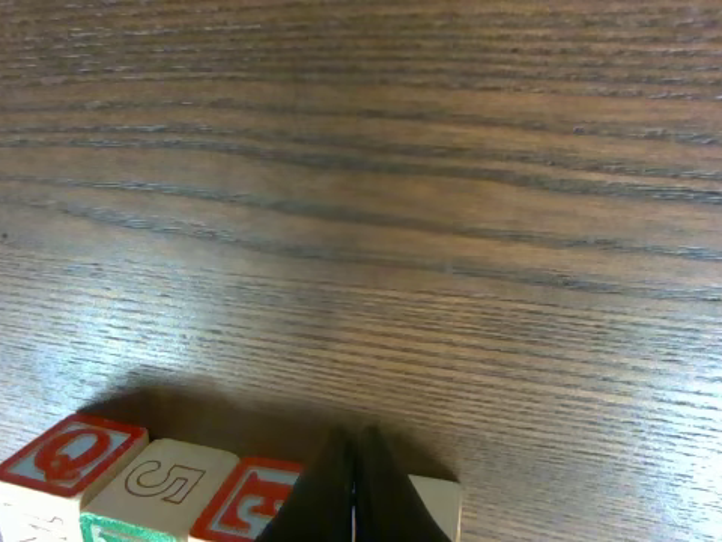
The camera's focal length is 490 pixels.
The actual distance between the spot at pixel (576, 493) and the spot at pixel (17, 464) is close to 146 millimetres.
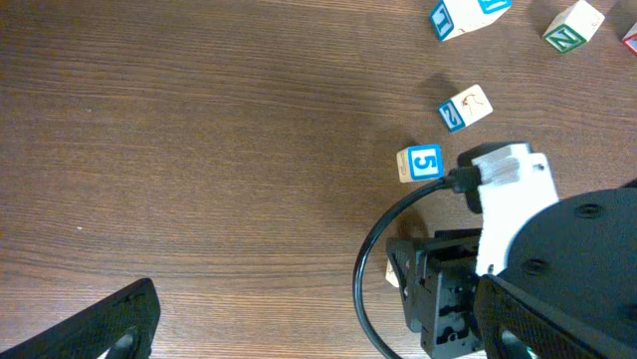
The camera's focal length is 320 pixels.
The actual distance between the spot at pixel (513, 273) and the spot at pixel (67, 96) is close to 374 millimetres.
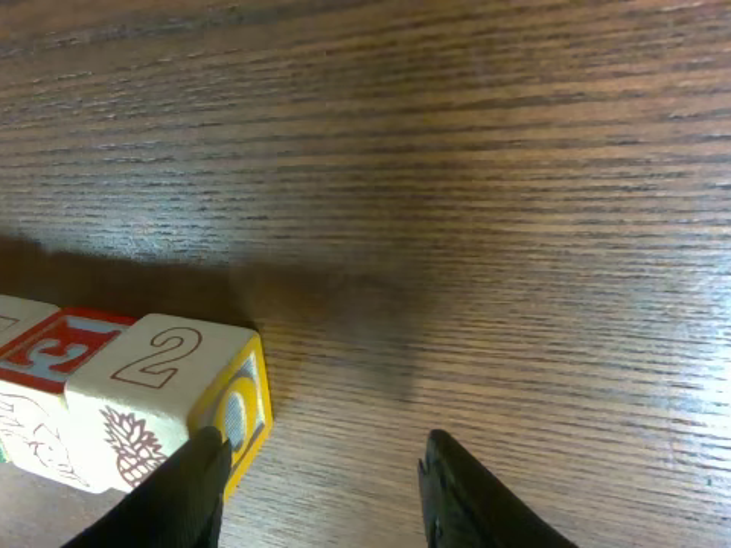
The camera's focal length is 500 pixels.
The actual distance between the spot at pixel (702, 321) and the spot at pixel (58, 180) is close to 132 millimetres.
